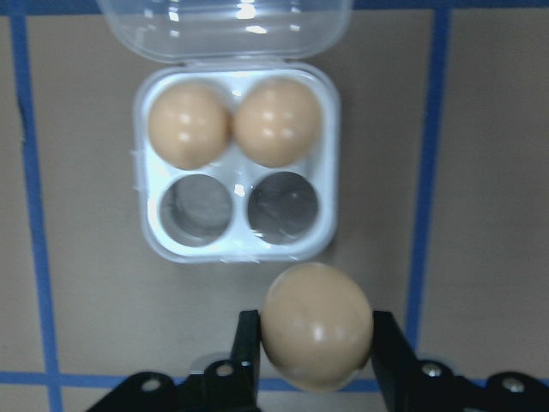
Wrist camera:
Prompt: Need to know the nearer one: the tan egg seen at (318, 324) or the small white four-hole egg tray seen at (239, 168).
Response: the tan egg

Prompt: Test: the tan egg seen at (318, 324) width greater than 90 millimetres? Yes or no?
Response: no

